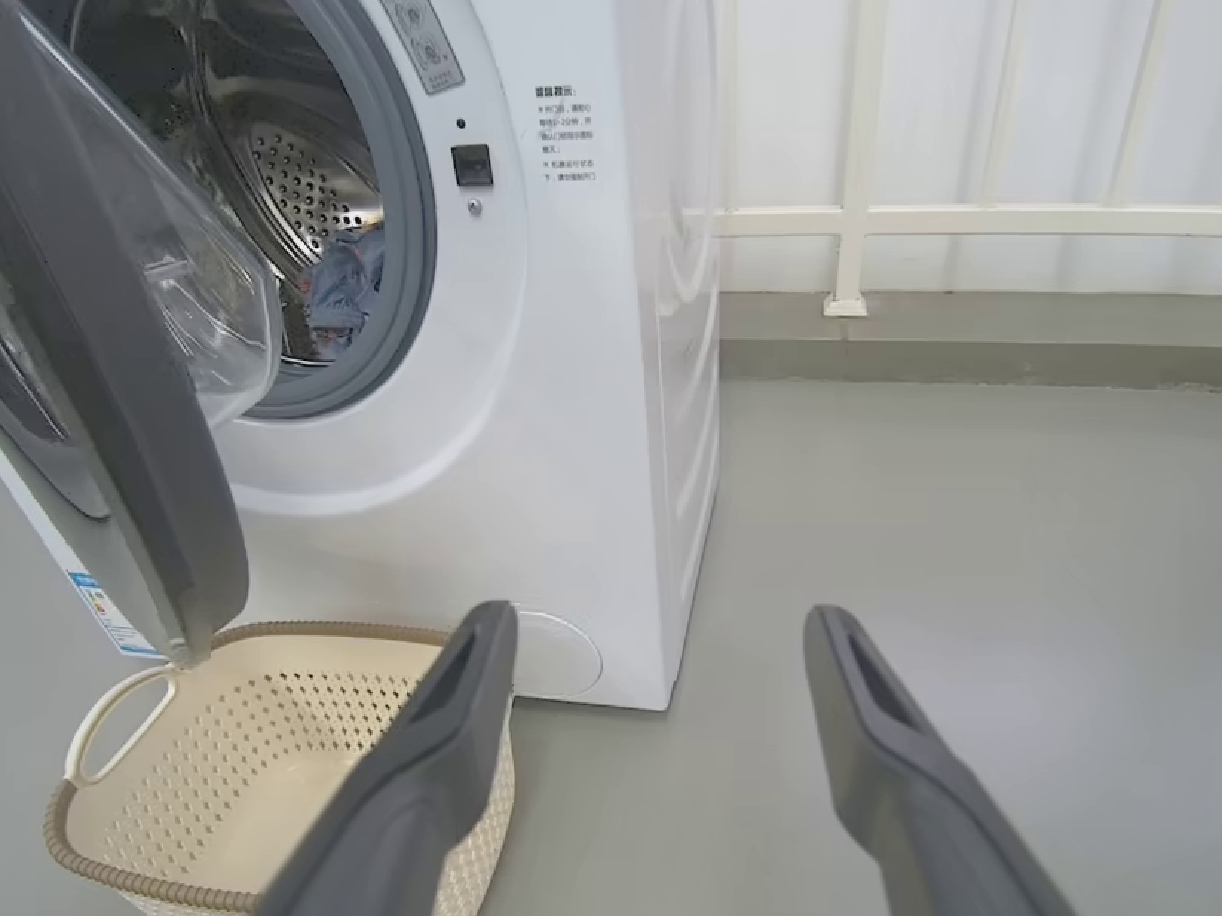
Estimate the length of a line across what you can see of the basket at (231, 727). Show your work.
Physical size: about 21.7 cm
Edge pixels: (114, 888), (309, 622)
Size in pixels = sqrt((309 - 114)^2 + (888 - 622)^2) = 330 px
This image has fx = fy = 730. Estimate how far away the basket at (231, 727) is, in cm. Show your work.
Distance from the camera = focal length * physical size / size in pixels = 730 * 21.7 / 330 = 48.0 cm
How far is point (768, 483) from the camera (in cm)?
96.1
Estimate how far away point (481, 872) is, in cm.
48.4
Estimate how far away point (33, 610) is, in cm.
83.3
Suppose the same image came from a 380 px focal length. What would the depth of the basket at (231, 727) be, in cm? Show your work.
Distance from the camera = focal length * physical size / size in pixels = 380 * 21.7 / 330 = 25.0 cm
